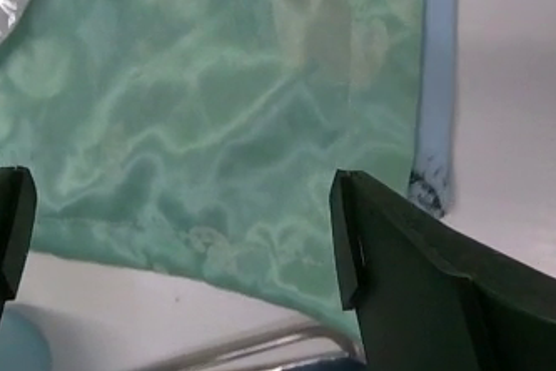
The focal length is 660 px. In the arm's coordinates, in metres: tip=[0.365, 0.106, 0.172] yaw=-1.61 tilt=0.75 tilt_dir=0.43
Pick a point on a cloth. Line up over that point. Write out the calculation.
Cloth: at (214, 49)
Going straight down, the gripper lands at: (326, 75)
Offset right in the image ≈ -0.051 m
Offset up in the image ≈ 0.009 m
Image right, in the arm's axes = (cos(yaw), sin(yaw)) = (cos(-1.61), sin(-1.61)) = (-0.039, -0.999)
Image up, in the arm's axes = (-sin(yaw), cos(yaw)) = (0.999, -0.039)
Move = offset right · image right + offset up · image up = -0.051 · (-0.039, -0.999) + 0.009 · (0.999, -0.039) = (0.011, 0.051) m
Goal = tip + move = (0.365, 0.106) + (0.011, 0.051) = (0.376, 0.157) m
Distance to move = √(0.011² + 0.051²) = 0.052 m
Lined up to begin with (within 0.02 m)? 0.052 ≥ 0.02, so no
